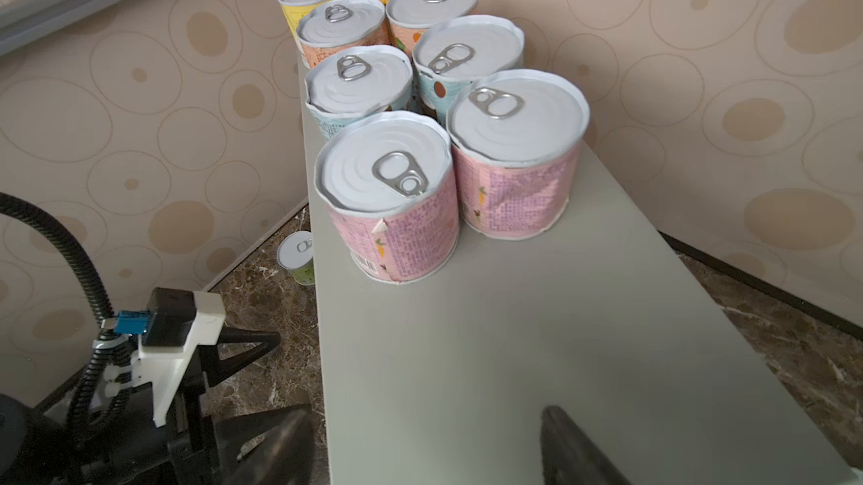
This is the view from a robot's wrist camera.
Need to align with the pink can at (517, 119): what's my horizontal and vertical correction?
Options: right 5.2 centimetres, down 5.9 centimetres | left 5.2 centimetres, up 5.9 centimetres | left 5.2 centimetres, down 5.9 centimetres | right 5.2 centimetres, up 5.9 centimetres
right 5.2 centimetres, up 5.9 centimetres

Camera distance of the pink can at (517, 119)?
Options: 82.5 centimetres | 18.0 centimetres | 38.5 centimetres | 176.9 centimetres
18.0 centimetres

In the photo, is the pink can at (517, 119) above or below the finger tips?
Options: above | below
above

